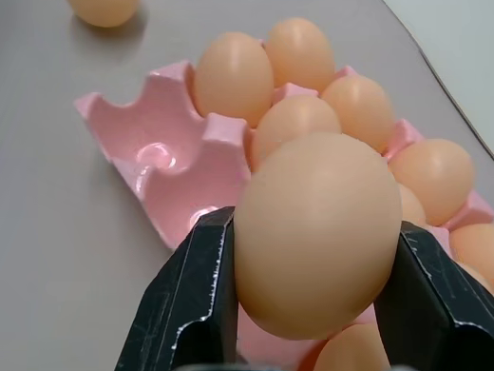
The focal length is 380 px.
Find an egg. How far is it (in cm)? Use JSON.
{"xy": [316, 232], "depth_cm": 7.3}
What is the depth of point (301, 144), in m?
0.08
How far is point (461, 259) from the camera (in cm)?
16.1
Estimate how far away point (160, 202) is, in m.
0.15
